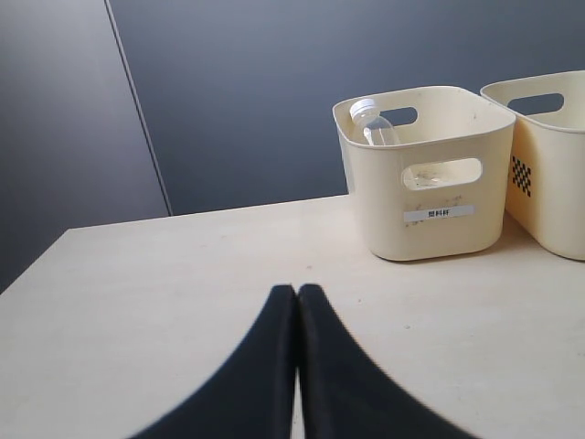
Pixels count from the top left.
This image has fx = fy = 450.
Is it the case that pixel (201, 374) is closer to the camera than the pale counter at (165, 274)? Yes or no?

Yes.

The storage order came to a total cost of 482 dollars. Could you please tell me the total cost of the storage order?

482 dollars.

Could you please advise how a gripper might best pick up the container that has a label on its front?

Grip it by its rim or handle opening.

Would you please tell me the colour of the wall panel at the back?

Dark blue-grey.

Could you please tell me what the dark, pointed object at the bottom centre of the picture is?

It appears to be the gripper's own fingers.

